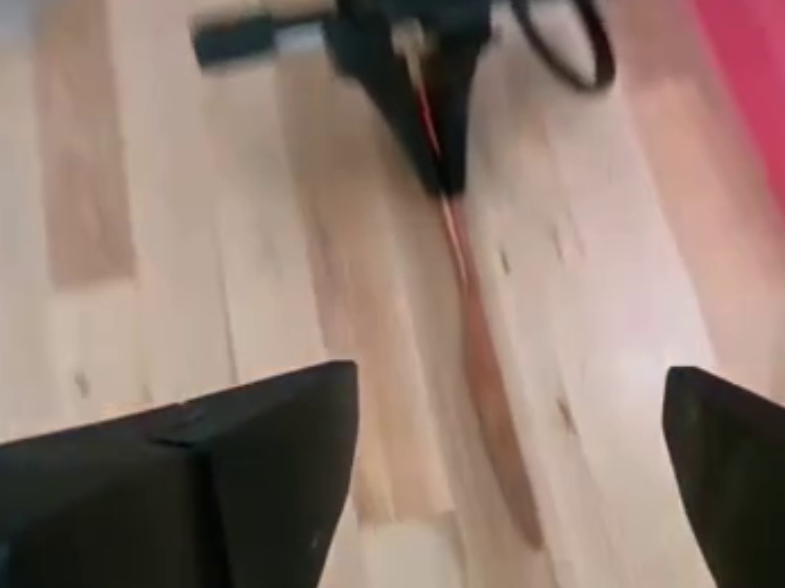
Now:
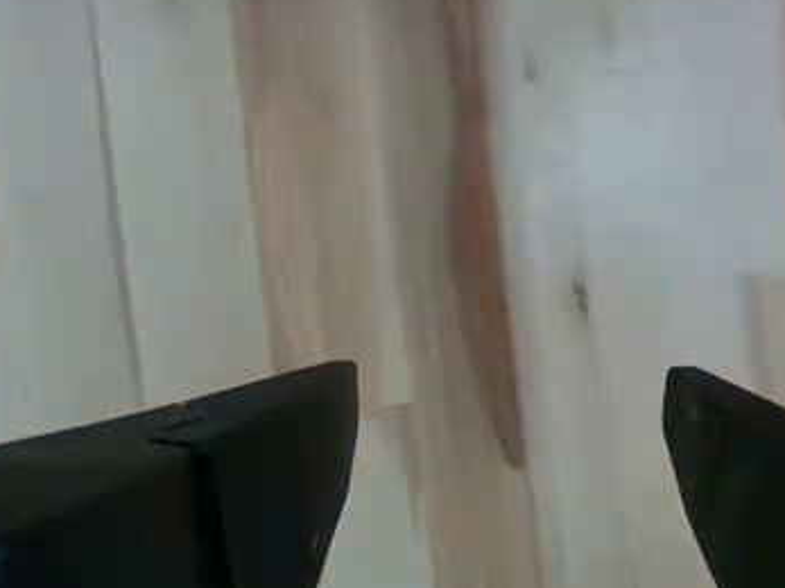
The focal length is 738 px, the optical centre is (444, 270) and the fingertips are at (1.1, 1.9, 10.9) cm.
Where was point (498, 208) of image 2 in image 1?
[499, 361]
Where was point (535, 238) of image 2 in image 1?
[528, 381]
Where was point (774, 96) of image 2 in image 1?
[674, 261]
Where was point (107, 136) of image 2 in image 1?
[232, 350]
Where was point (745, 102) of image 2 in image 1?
[655, 268]
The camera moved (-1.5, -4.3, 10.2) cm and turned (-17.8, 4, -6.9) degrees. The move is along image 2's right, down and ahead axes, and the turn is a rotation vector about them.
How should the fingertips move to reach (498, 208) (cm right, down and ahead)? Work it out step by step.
In image 1: (499, 361)
Lens distortion: small
Corrected for the turn = (499, 361) rotated by (17.8, -4, 6.9) degrees = (450, 133)
Parallax in y = 133 - 208 = -75 px
Pixels from centre = 133 - 270 = -137 px
Depth = (focal length · move down - pixels from centre · move ahead) / parallax = (738 · (-4.3) - (-137) · 10.2) / (-75) = (-3173.4 - (-1397.4)) / (-75) = -1776 / (-75) = 23.7 cm
Right of the camera = (x - centre x) · depth / focal length = (498 - 444) · 23.7 / 738 = 1.7 cm
Down from the camera = (y - centre y) · depth / focal length = (208 - 270) · 23.7 / 738 = -2.0 cm
From the fingertips = (right, down, depth) - fingertips = (1.7, -2.0, 23.7) - (1.1, 1.9, 10.9) = (0.6, -3.9, 12.8) cm
Between the fingers? no
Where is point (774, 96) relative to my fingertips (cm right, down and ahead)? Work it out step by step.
In image 1: (674, 261)
Lens distortion: small
Corrected for the turn = (674, 261) rotated by (17.8, -4, 6.9) degrees = (641, 52)
Parallax in x = 641 - 774 = -133 px
Pixels from centre = 641 - 444 = 197 px
Depth = (focal length · move right - pixels from centre · move ahead) / parallax = (738 · (-1.5) - 197 · 10.2) / (-133) = (-1107 - 2009.4) / (-133) = -3116.4 / (-133) = 23.4 cm
Right of the camera = (x - centre x) · depth / focal length = (774 - 444) · 23.4 / 738 = 10.5 cm
Down from the camera = (y - centre y) · depth / focal length = (96 - 270) · 23.4 / 738 = -5.5 cm
From the fingertips = (right, down, depth) - fingertips = (10.5, -5.5, 23.4) - (1.1, 1.9, 10.9) = (9.4, -7.4, 12.5) cm
Between the fingers? no
